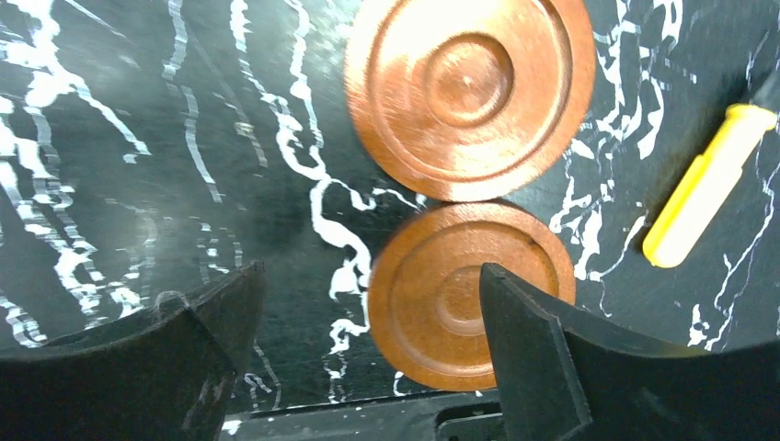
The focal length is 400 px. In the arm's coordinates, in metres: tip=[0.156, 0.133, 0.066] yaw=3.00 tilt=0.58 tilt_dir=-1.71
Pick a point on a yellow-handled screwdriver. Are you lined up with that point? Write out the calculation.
Yellow-handled screwdriver: pixel (710, 178)
Spot straight below the gripper: (373, 226)
Gap right in the picture ≈ 0.161 m
Gap up in the picture ≈ 0.027 m
Picture right, in the arm's axes = (cos(yaw), sin(yaw)) = (cos(3.00), sin(3.00)) = (-0.990, 0.141)
Picture up, in the arm's axes = (-sin(yaw), cos(yaw)) = (-0.141, -0.990)
Move = gap right * picture right + gap up * picture up = 0.161 * (-0.990, 0.141) + 0.027 * (-0.141, -0.990) = (-0.163, -0.004) m
Goal = tip + move = (0.156, 0.133) + (-0.163, -0.004) = (-0.007, 0.129) m
Distance to move = sqrt((-0.163)^2 + (-0.004)^2) = 0.163 m
Lined up (within 0.02 m)? 0.163 >= 0.02, so no
